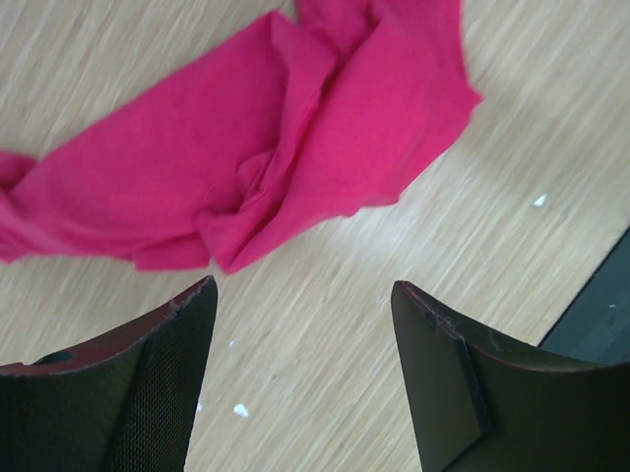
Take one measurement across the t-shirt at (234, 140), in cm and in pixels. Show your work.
Physical size ≈ 15.6 cm
Endpoints: (199, 58), (280, 244)
Apparent size = √((280 − 199)² + (244 − 58)²) = 203 px
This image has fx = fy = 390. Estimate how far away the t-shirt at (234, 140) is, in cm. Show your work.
Depth = focal length × physical size ÷ apparent size = 390 × 15.6 ÷ 203 = 30.0 cm
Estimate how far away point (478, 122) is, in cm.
34.0
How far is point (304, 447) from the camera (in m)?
0.39
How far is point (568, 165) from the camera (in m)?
0.36
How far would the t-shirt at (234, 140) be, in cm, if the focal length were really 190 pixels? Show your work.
Depth = focal length × physical size ÷ apparent size = 190 × 15.6 ÷ 203 = 14.6 cm
